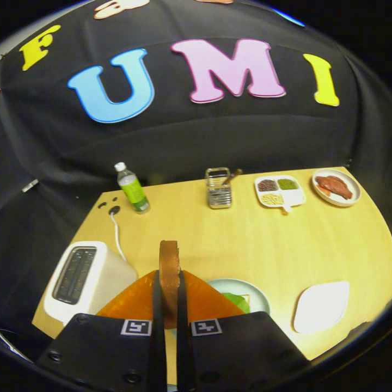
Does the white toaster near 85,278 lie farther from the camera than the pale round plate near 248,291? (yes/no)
No
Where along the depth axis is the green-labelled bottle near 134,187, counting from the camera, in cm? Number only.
56
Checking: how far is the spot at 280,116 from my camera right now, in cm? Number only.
55
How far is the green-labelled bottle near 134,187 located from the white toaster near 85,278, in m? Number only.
0.38
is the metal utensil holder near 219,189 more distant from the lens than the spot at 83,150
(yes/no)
No
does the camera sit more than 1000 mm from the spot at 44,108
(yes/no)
No
